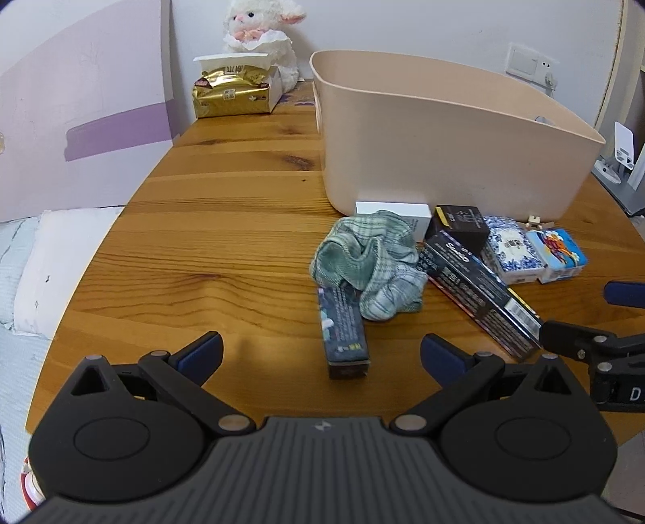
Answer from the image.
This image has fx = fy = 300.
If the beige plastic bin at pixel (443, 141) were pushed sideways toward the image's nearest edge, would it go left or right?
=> right
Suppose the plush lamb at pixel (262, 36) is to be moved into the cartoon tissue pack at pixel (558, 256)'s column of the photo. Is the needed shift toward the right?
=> yes
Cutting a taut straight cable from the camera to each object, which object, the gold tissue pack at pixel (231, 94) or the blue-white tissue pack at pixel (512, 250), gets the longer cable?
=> the gold tissue pack
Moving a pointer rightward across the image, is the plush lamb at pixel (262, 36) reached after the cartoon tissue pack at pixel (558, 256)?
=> no
